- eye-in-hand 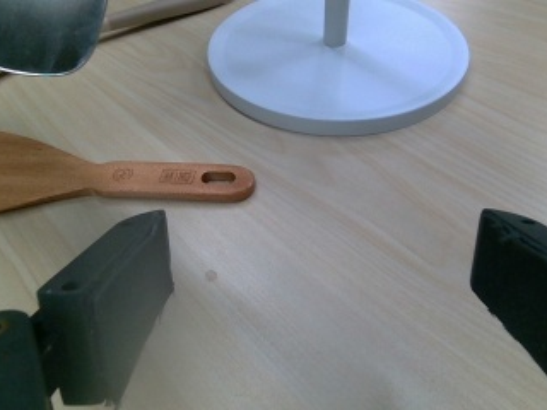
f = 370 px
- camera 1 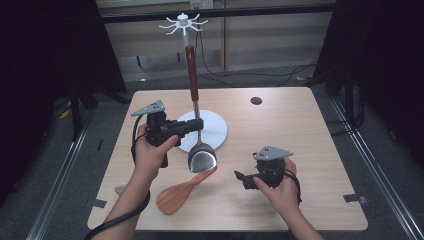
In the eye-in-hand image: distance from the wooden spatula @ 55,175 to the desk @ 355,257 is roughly 7.3 inches
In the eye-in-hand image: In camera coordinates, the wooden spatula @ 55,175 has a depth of 9.1 inches.
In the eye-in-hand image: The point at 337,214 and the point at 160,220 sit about 5.1 inches from each other.
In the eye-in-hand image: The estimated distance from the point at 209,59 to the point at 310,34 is 3.4 inches.
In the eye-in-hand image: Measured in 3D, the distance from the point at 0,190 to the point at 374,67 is 10.3 inches.
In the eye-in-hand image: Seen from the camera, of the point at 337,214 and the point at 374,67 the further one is the point at 374,67.
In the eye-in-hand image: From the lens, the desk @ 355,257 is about 7.4 inches away.
